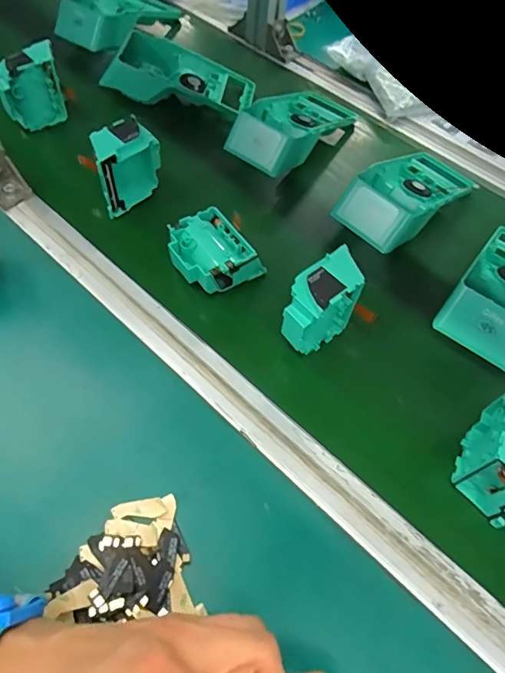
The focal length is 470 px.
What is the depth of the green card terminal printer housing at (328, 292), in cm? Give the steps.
Edges: (281, 333), (363, 274)
Actual size ≈ 8.9 cm
Size in pixels = √((363 - 281)² + (333 - 274)²) = 101 px
Depth = focal length × actual size / size in pixels = 470 × 8.9 / 101 = 41.4 cm
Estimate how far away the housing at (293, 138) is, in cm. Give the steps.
Edges: (224, 149), (356, 114)
Actual size ≈ 16.8 cm
Size in pixels = √((356 - 224)² + (149 - 114)²) = 137 px
Depth = focal length × actual size / size in pixels = 470 × 16.8 / 137 = 57.6 cm
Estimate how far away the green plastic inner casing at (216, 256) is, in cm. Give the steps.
Edges: (195, 214), (230, 289)
Actual size ≈ 8.2 cm
Size in pixels = √((230 - 195)² + (289 - 214)²) = 83 px
Depth = focal length × actual size / size in pixels = 470 × 8.2 / 83 = 46.4 cm
